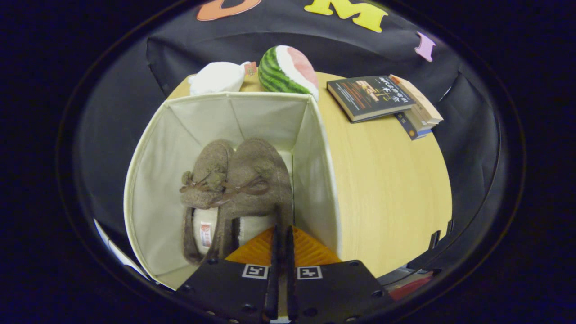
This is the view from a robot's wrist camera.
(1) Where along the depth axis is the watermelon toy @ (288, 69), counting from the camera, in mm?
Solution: 250 mm.
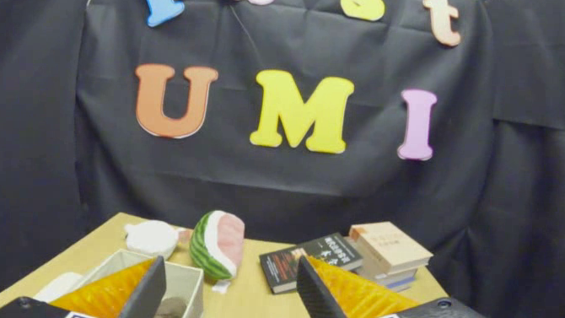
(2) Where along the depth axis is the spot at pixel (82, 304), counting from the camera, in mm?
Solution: 70 mm.
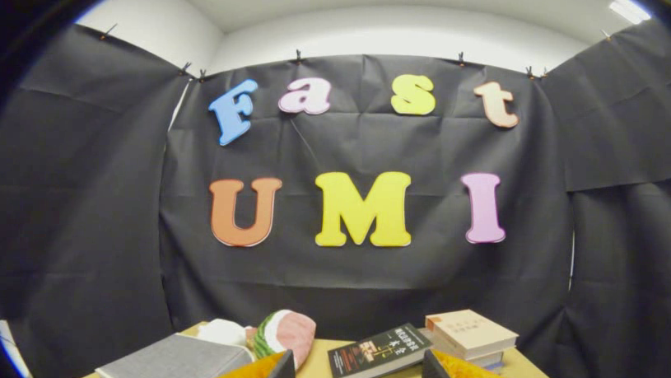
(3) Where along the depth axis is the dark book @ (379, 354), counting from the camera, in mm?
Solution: 511 mm.
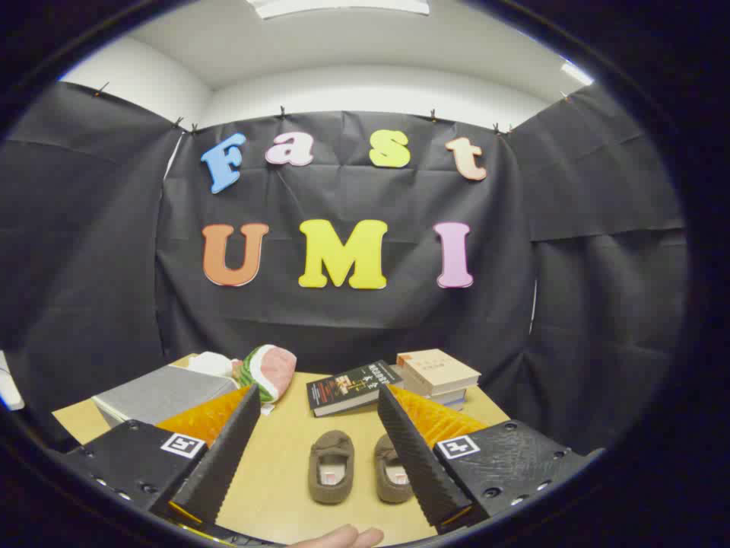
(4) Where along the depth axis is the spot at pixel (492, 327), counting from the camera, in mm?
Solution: 985 mm.
